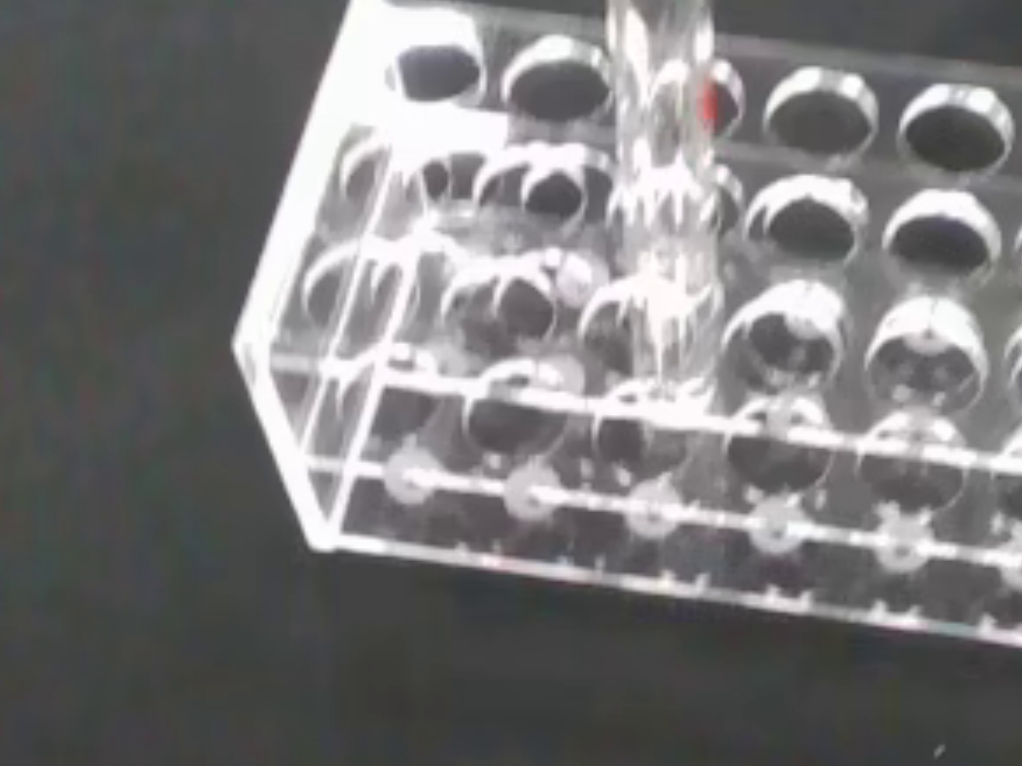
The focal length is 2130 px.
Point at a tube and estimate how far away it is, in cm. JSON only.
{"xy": [666, 92], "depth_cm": 34.1}
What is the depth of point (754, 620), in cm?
39.9
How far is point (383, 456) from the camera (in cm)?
38.8
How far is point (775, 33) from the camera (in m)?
0.48
